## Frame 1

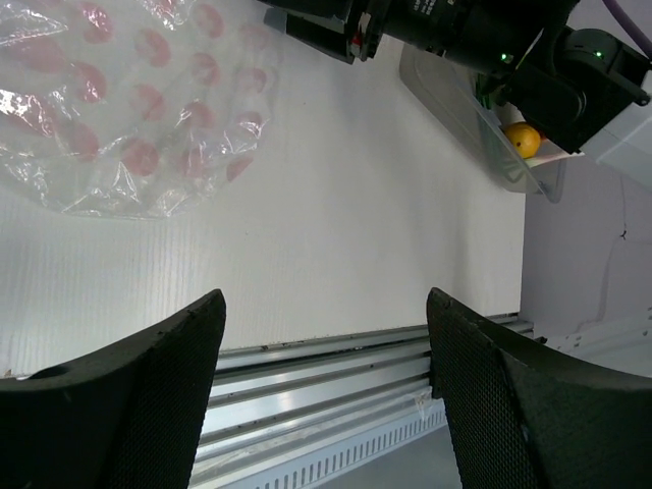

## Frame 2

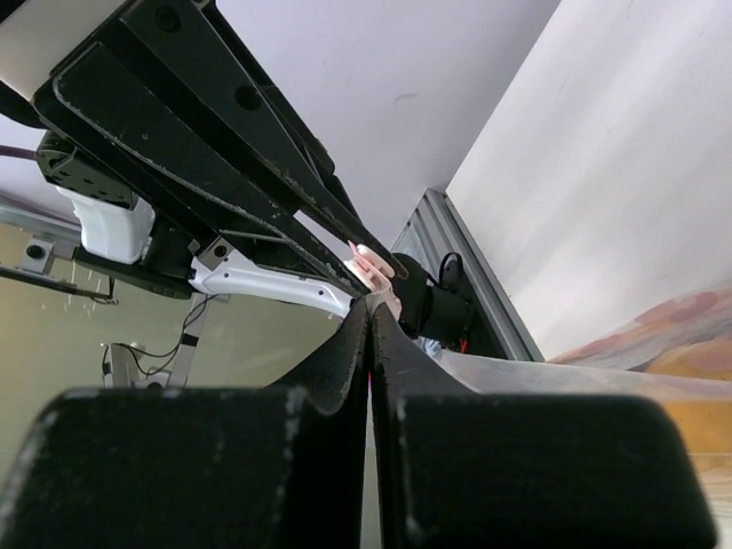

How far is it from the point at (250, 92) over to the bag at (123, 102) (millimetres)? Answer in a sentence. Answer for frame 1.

In the real scene, the point at (250, 92) and the bag at (123, 102) are separated by 107mm, point to point.

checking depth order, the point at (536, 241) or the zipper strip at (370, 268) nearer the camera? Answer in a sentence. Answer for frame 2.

Depth-wise, of the point at (536, 241) and the zipper strip at (370, 268), the nearer is the zipper strip at (370, 268).

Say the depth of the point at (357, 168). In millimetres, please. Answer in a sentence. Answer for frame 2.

The camera is separated from the point at (357, 168) by 768mm.

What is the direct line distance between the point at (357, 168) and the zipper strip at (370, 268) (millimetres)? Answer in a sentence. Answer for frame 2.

The distance from the point at (357, 168) to the zipper strip at (370, 268) is 638mm.

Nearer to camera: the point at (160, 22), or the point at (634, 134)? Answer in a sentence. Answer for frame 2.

Of the point at (160, 22) and the point at (634, 134), nearest the camera position is the point at (160, 22).

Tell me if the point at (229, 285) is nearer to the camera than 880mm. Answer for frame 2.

yes

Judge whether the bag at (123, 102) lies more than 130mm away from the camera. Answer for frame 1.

yes

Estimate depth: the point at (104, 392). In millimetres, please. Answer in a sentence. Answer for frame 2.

The camera is separated from the point at (104, 392) by 39mm.

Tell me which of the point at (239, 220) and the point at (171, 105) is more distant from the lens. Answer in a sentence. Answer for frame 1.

As for the point at (239, 220) and the point at (171, 105), the farther away is the point at (239, 220).

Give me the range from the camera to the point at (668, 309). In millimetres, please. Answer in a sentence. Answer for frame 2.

The depth of the point at (668, 309) is 328mm.

